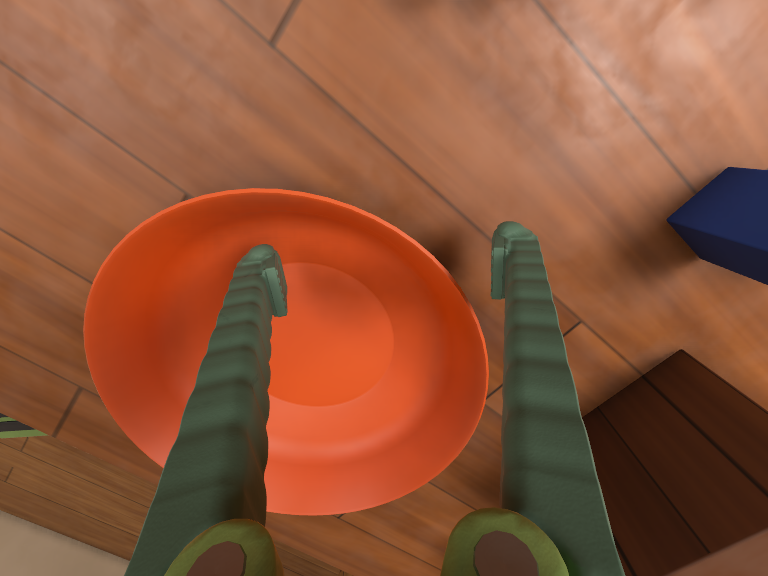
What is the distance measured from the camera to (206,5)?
205mm

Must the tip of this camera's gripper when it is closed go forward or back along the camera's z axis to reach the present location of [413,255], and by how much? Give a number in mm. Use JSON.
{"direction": "back", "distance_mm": 22}

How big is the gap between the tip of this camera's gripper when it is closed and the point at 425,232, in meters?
0.048

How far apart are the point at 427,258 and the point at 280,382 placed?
0.202 metres

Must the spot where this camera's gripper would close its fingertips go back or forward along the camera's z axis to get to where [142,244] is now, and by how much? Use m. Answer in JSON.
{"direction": "back", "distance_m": 0.030}

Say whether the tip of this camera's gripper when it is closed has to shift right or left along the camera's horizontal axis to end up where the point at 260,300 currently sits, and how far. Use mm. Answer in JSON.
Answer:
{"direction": "left", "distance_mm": 63}

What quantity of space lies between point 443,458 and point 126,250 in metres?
0.266

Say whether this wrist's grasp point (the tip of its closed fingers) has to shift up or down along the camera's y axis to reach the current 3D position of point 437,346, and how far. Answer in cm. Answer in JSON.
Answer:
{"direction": "down", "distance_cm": 6.7}

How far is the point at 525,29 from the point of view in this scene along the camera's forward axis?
20.7 centimetres

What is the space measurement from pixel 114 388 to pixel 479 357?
0.877ft

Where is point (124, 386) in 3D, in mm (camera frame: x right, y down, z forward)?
(-197, 75, 254)

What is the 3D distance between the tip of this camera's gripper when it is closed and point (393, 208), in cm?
4.7

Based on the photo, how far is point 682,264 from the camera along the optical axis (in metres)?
0.268

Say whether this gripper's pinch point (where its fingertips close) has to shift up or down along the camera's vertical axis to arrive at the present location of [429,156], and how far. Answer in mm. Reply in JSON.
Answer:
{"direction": "up", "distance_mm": 75}

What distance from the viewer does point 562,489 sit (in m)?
0.063

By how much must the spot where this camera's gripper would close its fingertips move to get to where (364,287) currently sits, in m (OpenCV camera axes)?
(-0.017, 0.019, 0.040)

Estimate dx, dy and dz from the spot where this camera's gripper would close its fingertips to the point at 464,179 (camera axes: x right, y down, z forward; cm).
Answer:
(5.7, -6.0, 1.1)

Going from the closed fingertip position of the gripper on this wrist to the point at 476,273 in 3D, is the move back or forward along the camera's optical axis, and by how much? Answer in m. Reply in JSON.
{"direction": "forward", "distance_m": 0.041}

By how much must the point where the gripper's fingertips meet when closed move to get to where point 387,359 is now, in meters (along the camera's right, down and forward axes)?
(0.002, 0.084, 0.070)

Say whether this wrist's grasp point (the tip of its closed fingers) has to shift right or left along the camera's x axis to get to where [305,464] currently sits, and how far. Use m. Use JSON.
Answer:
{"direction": "left", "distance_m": 0.076}
